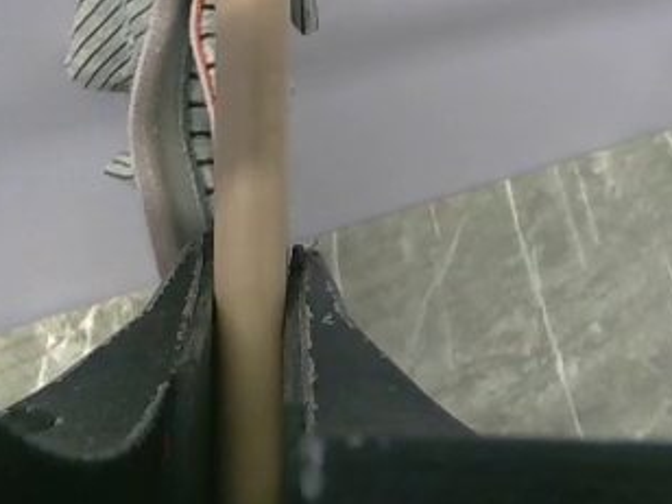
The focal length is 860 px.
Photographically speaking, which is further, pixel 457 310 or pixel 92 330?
pixel 457 310

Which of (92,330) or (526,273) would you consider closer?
(92,330)

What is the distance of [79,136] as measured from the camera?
0.423 metres

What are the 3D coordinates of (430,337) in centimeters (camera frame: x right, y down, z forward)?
(6.5, 5.8, 60.7)

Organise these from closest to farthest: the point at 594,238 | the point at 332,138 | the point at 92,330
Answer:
the point at 332,138 < the point at 92,330 < the point at 594,238

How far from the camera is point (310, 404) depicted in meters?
0.083

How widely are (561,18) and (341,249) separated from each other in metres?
0.224

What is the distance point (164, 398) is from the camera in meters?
0.083

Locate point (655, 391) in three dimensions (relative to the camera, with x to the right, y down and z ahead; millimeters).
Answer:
(222, 96, 615)

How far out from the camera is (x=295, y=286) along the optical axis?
0.122 meters

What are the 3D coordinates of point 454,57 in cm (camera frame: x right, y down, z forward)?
(7.0, -11.5, 50.0)

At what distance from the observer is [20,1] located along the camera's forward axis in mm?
334

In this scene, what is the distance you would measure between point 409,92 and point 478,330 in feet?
0.622

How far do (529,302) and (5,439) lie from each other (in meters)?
0.617

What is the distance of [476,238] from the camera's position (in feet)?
2.128

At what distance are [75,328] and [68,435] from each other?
51.9 centimetres

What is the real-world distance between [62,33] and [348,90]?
0.178m

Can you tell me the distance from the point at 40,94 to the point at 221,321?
31.4 centimetres

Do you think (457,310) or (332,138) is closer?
(332,138)

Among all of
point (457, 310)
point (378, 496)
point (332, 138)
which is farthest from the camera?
point (457, 310)

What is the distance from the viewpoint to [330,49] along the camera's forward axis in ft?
1.461

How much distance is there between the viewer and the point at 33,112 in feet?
1.296

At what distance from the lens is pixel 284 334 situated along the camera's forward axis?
0.108 m
